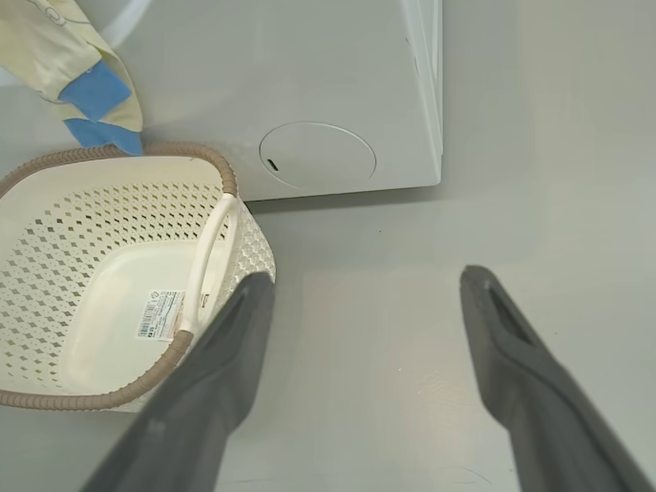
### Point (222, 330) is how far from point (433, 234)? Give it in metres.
Approximately 0.39 m.

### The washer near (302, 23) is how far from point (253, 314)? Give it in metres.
Approximately 0.26 m.

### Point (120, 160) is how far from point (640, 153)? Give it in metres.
Approximately 0.50 m.

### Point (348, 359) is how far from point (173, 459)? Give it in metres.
Approximately 0.38 m.

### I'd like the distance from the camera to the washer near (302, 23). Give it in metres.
Approximately 0.30 m.

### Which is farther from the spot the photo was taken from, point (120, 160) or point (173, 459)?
Point (120, 160).

